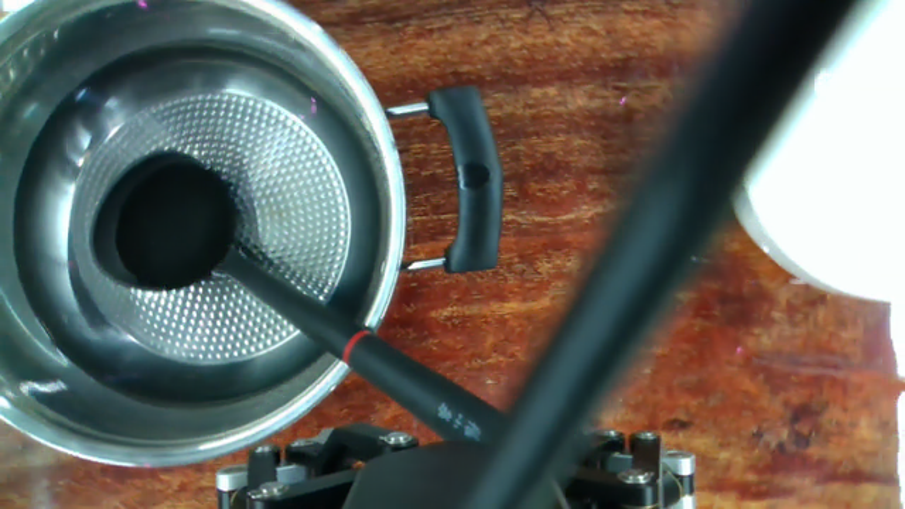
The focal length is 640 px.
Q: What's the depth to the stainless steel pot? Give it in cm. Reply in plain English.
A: I'd say 42.8 cm.
